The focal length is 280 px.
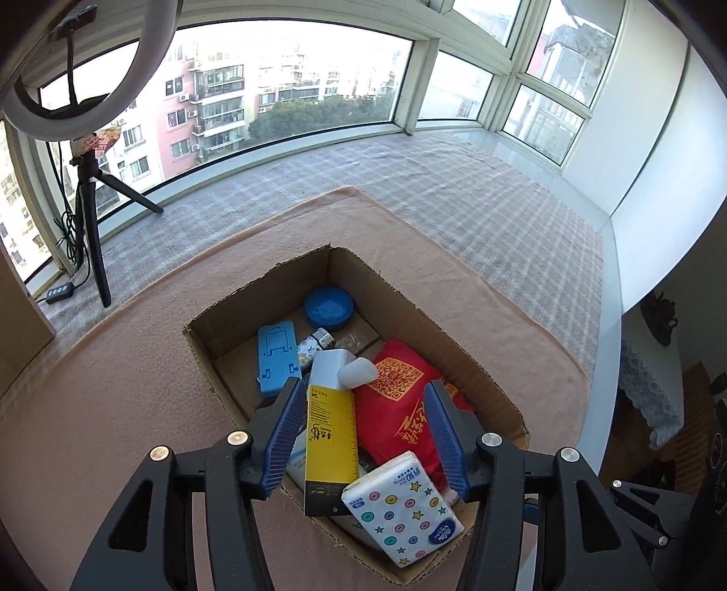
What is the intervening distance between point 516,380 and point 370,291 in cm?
20.3

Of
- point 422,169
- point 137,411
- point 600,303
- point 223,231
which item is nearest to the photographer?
point 137,411

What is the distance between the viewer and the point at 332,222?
0.392 metres

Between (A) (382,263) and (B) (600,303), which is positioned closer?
(A) (382,263)

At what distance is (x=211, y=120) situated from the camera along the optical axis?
0.364 meters

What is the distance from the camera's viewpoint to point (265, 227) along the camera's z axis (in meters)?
0.363

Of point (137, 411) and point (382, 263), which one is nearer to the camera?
point (137, 411)

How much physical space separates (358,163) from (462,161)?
1.116ft

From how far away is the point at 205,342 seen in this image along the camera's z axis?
0.717 feet

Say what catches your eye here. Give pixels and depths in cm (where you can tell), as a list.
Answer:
- checked cloth [477,200]: 53.6 cm
- ring light tripod [93,219]
- blue round lid [327,307]: 27.8 cm
- blue phone stand [276,360]: 23.4 cm

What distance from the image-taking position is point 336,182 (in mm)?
471

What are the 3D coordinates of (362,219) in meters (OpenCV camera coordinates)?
(-0.003, -0.137, 0.408)

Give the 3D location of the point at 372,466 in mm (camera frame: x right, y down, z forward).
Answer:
(6, 122, 193)

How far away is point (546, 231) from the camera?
0.539 m

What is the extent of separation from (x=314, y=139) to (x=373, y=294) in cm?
48.7

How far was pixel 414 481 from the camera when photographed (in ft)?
0.478

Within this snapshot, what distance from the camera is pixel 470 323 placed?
0.327 metres

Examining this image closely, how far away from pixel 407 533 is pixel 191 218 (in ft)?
1.542
